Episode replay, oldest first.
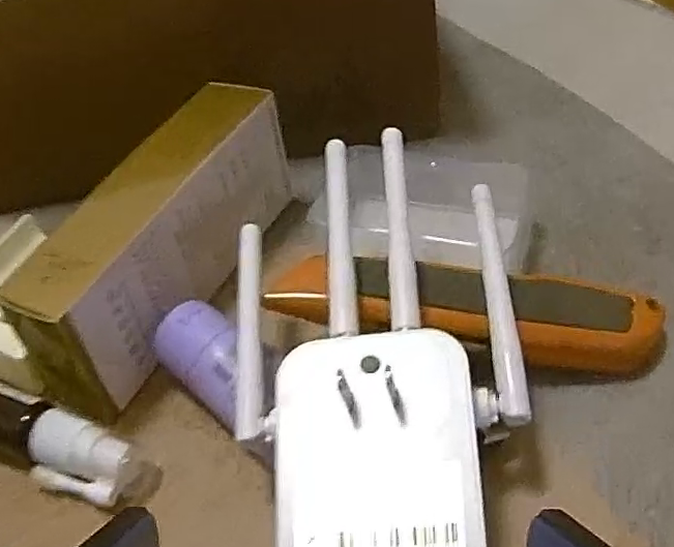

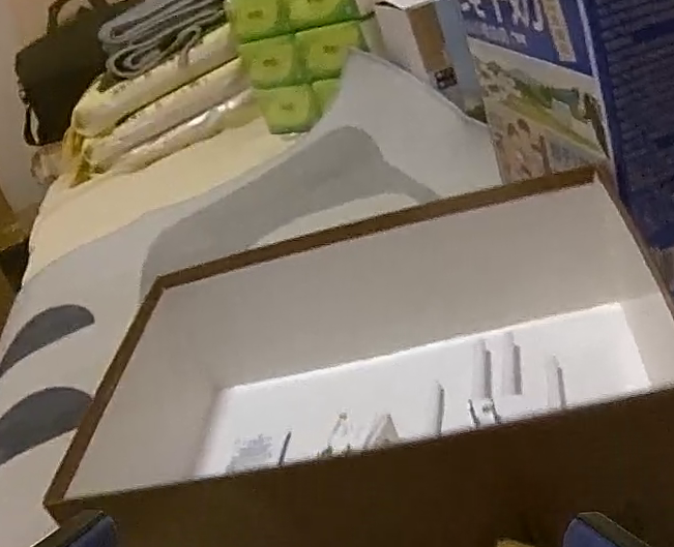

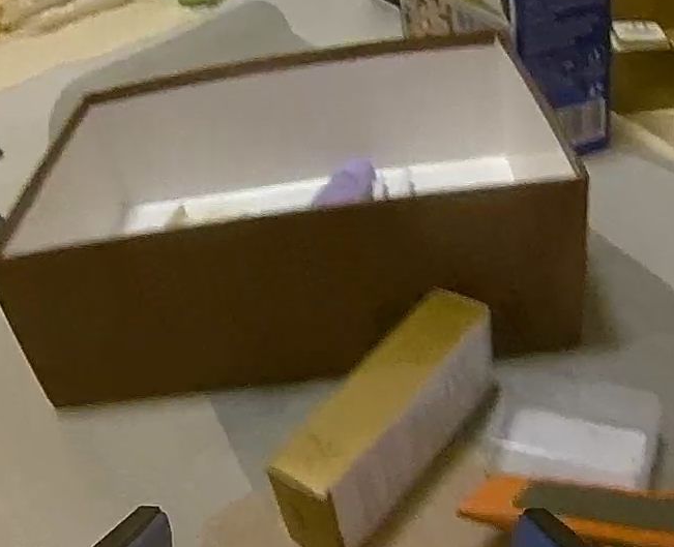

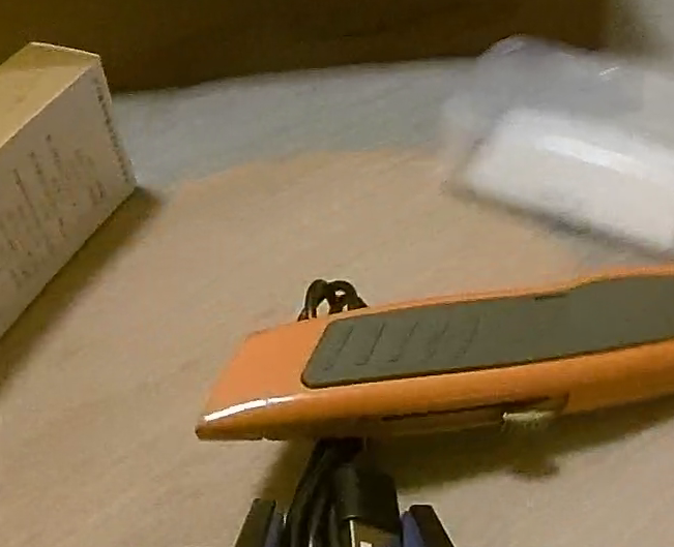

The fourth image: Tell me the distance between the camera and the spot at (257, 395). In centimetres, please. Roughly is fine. About 16 centimetres.
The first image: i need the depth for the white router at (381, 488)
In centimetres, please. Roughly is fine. Roughly 20 centimetres from the viewpoint.
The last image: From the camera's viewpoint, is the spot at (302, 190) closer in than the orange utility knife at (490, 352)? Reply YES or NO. NO.
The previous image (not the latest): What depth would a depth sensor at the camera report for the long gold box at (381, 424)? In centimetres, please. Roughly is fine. 35 centimetres from the camera.
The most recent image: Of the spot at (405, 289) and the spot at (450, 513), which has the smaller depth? Closer: the spot at (450, 513)
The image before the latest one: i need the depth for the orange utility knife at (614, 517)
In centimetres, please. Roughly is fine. Depth: 32 centimetres.
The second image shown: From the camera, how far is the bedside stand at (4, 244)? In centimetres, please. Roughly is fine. Around 158 centimetres.
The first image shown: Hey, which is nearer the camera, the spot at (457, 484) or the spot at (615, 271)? Going with the spot at (457, 484).
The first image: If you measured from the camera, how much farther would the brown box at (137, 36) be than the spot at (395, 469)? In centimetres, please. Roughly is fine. The brown box at (137, 36) is farther by 13 centimetres.
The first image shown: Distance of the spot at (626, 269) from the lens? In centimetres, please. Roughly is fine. Somewhere near 31 centimetres.
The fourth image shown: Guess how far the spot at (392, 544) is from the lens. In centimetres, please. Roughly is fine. I'd estimate 13 centimetres.
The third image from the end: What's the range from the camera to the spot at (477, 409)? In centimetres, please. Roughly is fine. 45 centimetres.
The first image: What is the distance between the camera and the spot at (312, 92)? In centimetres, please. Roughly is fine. Maybe 36 centimetres.
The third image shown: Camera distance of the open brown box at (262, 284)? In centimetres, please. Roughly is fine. That's 42 centimetres.
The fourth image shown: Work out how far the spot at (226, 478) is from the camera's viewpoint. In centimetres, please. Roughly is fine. That's 19 centimetres.
